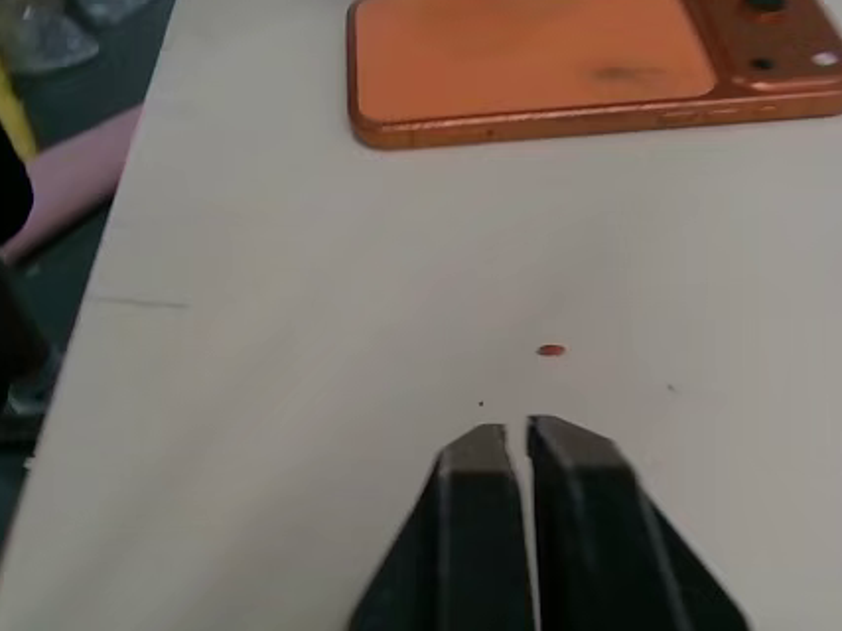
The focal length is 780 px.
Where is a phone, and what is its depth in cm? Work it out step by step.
Pixel: (720, 44)
Edges: (348, 73), (838, 35)
Apparent size = √((838 - 348)² + (73 - 35)²) = 491 px
True size ≈ 14.7 cm
Distance = focal length × true size / apparent size = 780 × 14.7 / 491 = 23.4 cm
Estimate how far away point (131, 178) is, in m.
0.220
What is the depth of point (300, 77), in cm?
24.6
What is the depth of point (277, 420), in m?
0.168
